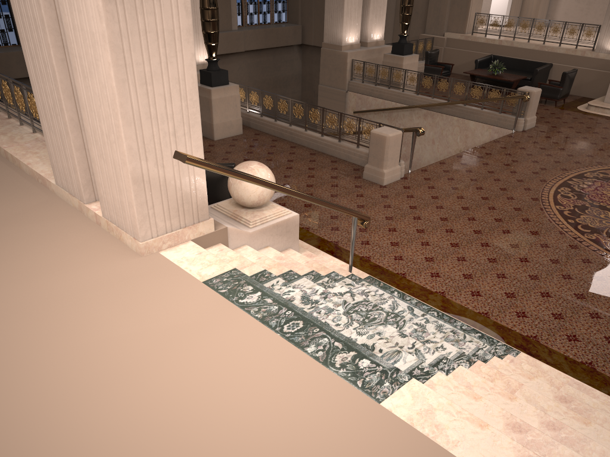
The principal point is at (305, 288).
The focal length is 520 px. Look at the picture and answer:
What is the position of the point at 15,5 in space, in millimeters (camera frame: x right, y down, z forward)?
(-2481, -2431, 4494)

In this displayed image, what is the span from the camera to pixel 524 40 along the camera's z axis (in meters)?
15.5

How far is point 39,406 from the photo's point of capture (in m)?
2.99

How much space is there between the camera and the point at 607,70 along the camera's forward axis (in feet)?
45.0

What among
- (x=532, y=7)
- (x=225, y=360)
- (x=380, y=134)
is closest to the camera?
(x=225, y=360)

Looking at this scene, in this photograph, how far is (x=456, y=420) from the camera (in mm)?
2969

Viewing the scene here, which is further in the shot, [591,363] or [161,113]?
[591,363]

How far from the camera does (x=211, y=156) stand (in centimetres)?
952

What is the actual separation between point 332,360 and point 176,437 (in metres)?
1.08

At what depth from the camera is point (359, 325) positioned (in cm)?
394

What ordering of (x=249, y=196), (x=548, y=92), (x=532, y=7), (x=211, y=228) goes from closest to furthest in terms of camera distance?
(x=211, y=228) → (x=249, y=196) → (x=548, y=92) → (x=532, y=7)

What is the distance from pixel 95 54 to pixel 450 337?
11.5 feet

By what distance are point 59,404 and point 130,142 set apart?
2.03 m

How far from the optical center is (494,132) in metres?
11.7

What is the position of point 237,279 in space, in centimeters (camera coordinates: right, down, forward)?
(-54, -7, 418)

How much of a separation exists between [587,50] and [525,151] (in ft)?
20.8

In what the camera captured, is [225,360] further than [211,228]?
No

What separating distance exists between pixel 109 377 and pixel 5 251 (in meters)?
2.06

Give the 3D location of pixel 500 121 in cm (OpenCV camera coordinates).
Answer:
(429, -367, 1151)

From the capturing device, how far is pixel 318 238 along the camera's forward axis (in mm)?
6897

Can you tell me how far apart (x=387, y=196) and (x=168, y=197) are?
449 centimetres

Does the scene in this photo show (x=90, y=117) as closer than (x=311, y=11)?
Yes

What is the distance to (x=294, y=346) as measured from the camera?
349 cm
